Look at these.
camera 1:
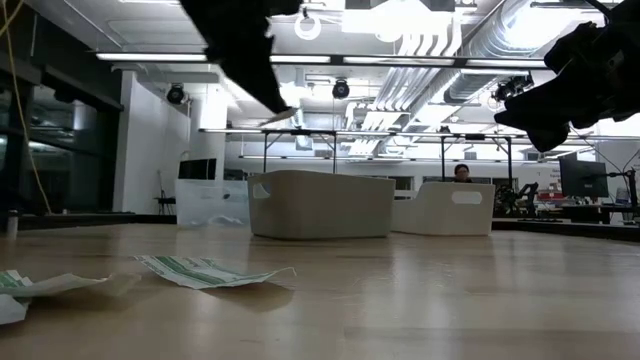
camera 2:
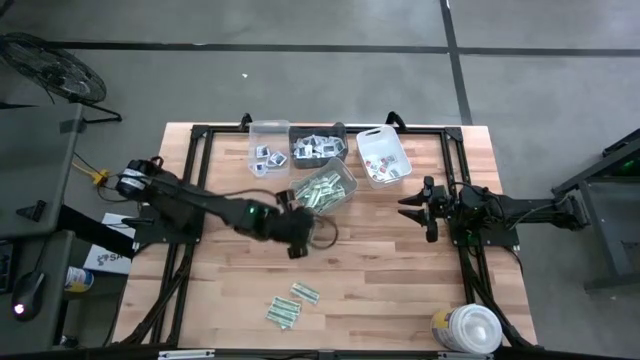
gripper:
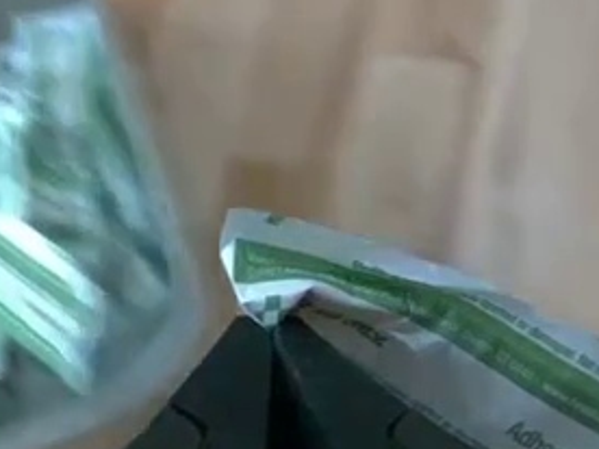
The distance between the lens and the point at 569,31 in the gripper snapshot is 26 cm.
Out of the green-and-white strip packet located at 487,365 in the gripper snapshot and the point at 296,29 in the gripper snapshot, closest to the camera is the green-and-white strip packet located at 487,365 in the gripper snapshot.
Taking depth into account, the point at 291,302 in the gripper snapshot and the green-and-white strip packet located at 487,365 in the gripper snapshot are 3 cm apart.
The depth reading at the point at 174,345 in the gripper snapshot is 24 cm.
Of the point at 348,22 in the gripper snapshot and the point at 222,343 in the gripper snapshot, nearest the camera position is the point at 222,343 in the gripper snapshot.
